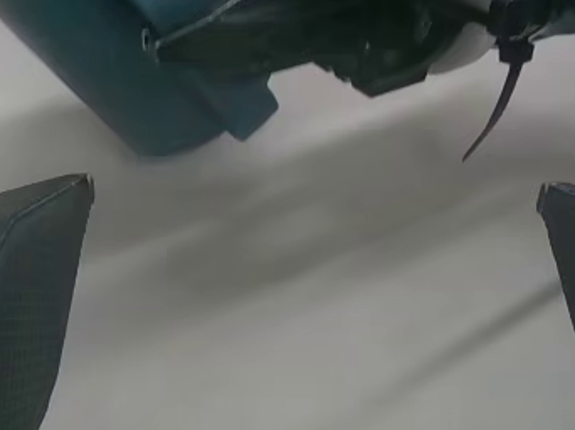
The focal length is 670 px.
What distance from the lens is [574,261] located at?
3.79 inches

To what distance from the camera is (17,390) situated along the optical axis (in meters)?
0.074

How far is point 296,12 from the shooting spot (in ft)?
0.676

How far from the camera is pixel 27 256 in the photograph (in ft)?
0.250

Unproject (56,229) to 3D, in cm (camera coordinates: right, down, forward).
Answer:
(-3.0, 0.2, 8.7)

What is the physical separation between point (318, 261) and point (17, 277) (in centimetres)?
21.1

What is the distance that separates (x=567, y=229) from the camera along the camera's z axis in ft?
0.323

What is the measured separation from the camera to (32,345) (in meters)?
0.078

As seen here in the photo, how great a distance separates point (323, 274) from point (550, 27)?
0.436ft

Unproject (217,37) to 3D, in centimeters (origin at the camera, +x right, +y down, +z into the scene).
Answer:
(-2.1, -5.4, 19.9)

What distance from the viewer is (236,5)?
0.199 metres

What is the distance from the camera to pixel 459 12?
0.652 ft

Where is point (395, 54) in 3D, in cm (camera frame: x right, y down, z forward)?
(3.7, -5.5, 22.3)

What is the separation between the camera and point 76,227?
9.5 cm
